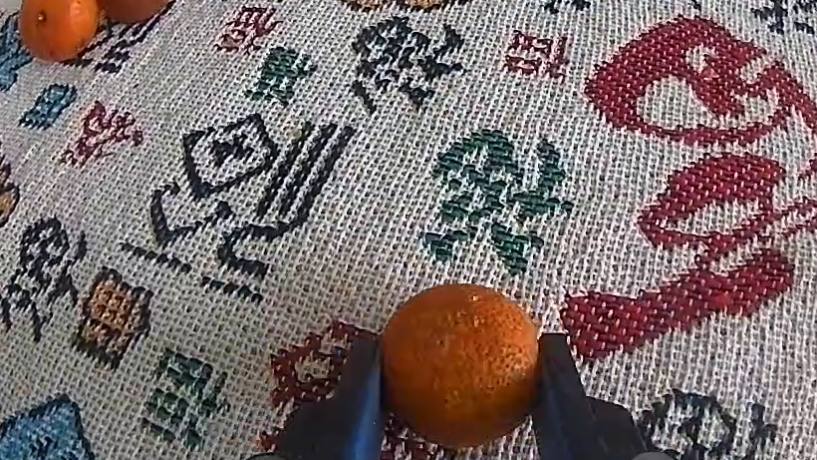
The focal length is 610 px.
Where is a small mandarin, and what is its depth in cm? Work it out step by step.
Pixel: (461, 364)
Opposite edges: (460, 284), (460, 450)
Size in the image = 450 - 284 = 166 px
Actual size ≈ 3.2 cm
Distance from the camera = focal length × actual size / size in the image = 610 × 3.2 / 166 = 11.8 cm
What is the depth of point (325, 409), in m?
0.09
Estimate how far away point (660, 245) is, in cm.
14.2
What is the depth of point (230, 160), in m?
0.16
